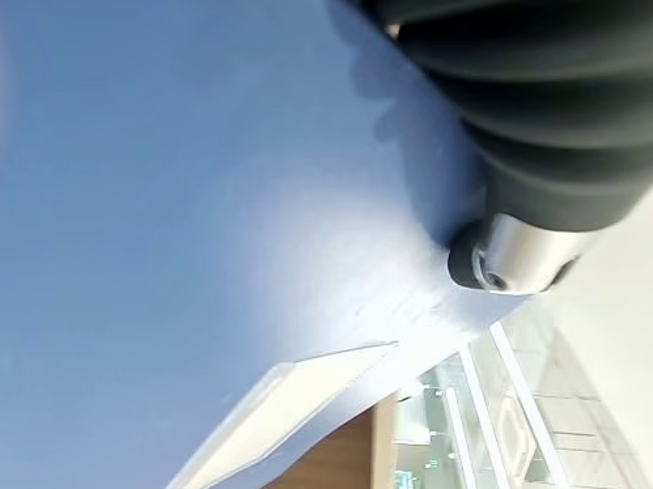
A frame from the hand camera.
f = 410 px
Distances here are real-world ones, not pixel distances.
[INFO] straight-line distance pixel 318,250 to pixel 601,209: 5 centimeters
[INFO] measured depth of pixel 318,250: 9 centimeters
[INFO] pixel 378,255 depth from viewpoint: 10 centimeters
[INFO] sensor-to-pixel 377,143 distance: 7 centimeters
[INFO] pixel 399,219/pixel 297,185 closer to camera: Pixel 297,185
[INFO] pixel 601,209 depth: 8 centimeters
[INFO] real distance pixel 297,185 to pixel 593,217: 6 centimeters
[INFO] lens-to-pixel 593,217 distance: 8 centimeters
